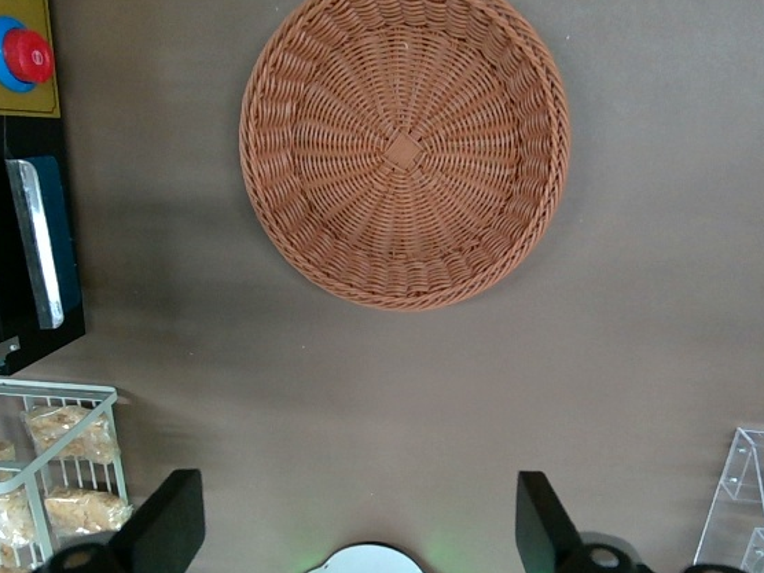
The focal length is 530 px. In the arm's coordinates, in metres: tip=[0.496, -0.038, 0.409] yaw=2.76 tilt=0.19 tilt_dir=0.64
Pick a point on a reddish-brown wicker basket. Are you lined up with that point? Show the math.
Reddish-brown wicker basket: pixel (403, 136)
Spot straight below the gripper: (426, 234)
Gap right in the picture ≈ -0.023 m
Gap up in the picture ≈ 0.095 m
Picture right, in the arm's axes = (cos(yaw), sin(yaw)) = (cos(2.76), sin(2.76)) = (-0.928, 0.372)
Picture up, in the arm's axes = (-sin(yaw), cos(yaw)) = (-0.372, -0.928)
Move = gap right × picture right + gap up × picture up = -0.023 × (-0.928, 0.372) + 0.095 × (-0.372, -0.928) = (-0.014, -0.097) m
Target = tip + move = (0.496, -0.038) + (-0.014, -0.097) = (0.482, -0.135) m
Distance to move = √((-0.014)² + (-0.097)²) = 0.098 m
Lined up (within 0.02 m)? 0.098 ≥ 0.02, so no
